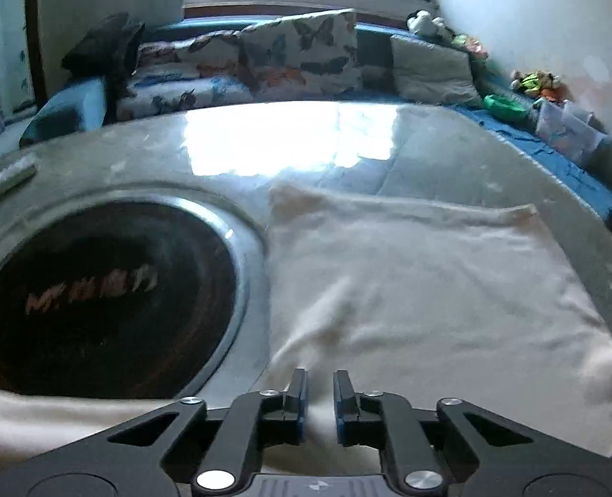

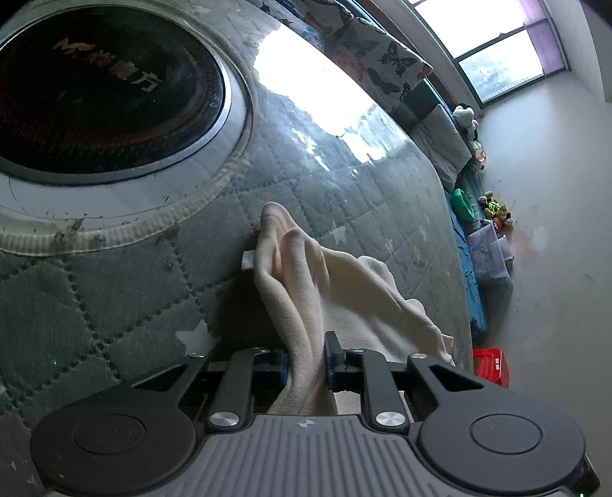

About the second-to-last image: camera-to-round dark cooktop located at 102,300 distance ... 21.1 cm.
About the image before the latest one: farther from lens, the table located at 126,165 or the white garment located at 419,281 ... The table.
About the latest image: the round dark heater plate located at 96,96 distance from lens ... 11.4 cm.
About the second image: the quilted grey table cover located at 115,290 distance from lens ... 10.7 cm.
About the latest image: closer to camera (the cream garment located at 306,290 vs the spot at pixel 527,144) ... The cream garment located at 306,290.
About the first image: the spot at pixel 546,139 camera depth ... 156.0 cm.
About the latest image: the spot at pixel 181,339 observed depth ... 12.1 cm.
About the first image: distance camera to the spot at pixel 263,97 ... 153.9 cm.
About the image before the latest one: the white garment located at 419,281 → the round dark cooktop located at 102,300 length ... 21.8 cm.
